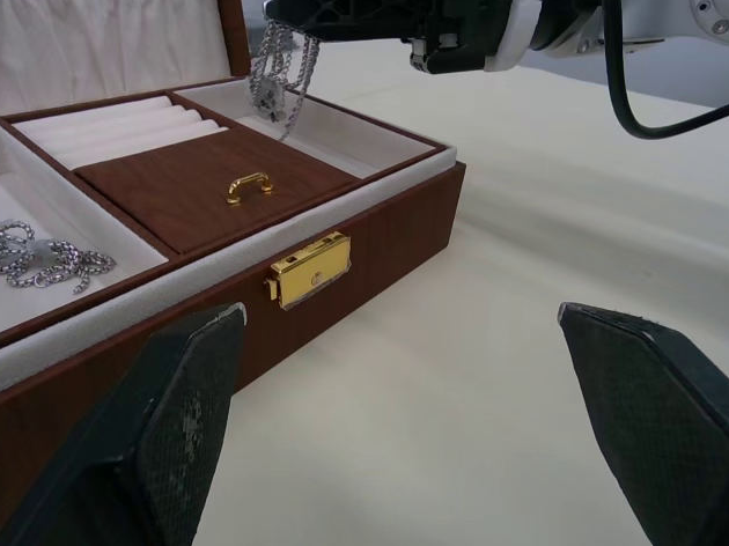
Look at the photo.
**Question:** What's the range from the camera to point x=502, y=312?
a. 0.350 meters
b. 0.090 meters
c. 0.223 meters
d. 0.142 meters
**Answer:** c

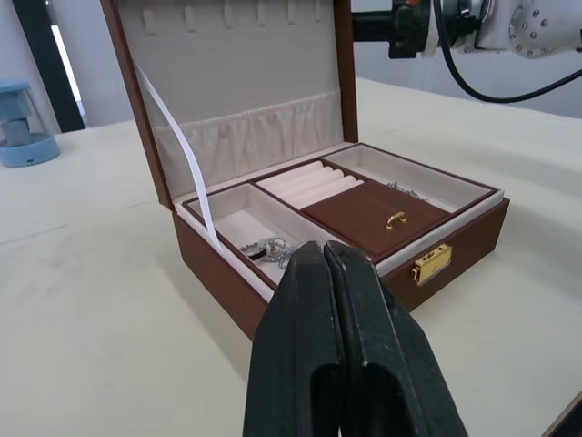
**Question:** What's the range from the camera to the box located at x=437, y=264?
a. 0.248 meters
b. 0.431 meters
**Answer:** a

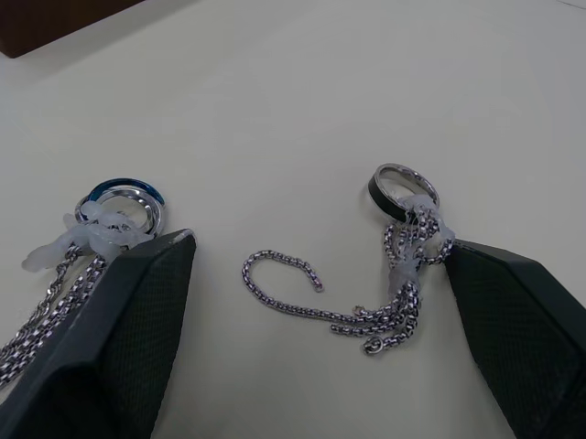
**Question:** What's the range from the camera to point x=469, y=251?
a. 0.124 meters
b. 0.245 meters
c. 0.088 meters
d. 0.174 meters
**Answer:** c

